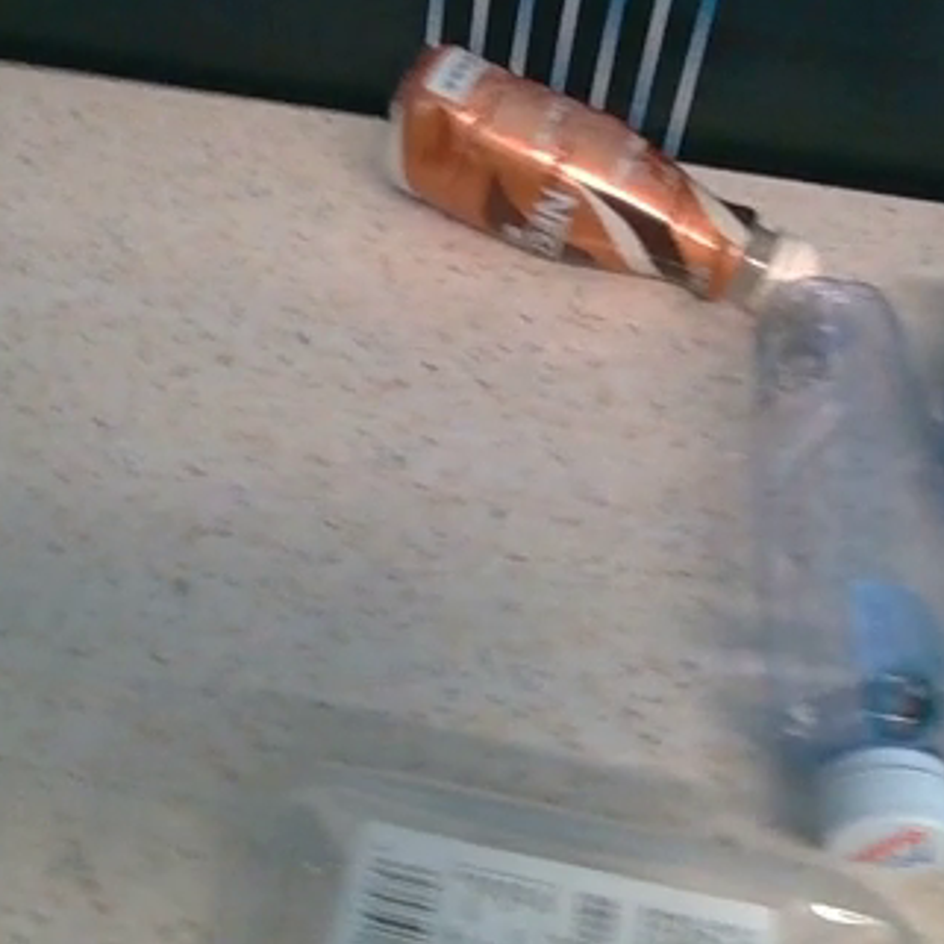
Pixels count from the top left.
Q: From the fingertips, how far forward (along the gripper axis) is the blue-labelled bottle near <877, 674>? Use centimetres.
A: 14.4 cm.
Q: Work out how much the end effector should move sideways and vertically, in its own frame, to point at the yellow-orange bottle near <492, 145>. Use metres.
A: 0.017 m to the left and 0.048 m down.
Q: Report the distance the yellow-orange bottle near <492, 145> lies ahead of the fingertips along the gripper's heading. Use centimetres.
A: 32.7 cm.
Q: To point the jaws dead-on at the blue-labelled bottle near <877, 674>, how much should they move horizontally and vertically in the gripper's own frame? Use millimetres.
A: 82 mm to the right and 123 mm down.
